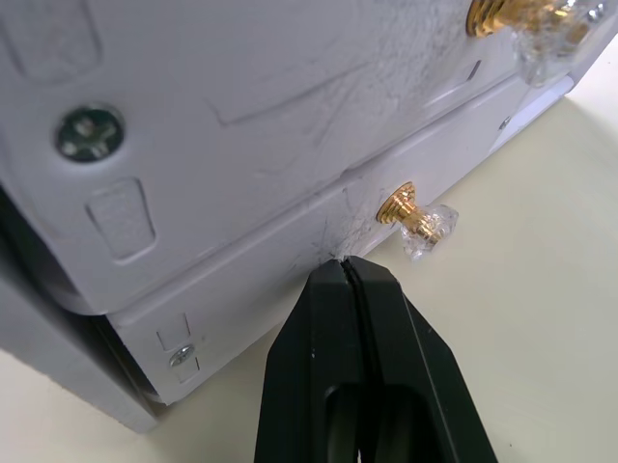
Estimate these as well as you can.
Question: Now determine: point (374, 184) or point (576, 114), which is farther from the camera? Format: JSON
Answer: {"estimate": "point (576, 114)"}

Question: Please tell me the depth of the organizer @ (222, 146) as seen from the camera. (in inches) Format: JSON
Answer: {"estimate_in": 1.8}

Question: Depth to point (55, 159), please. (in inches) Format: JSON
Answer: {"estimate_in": 1.3}

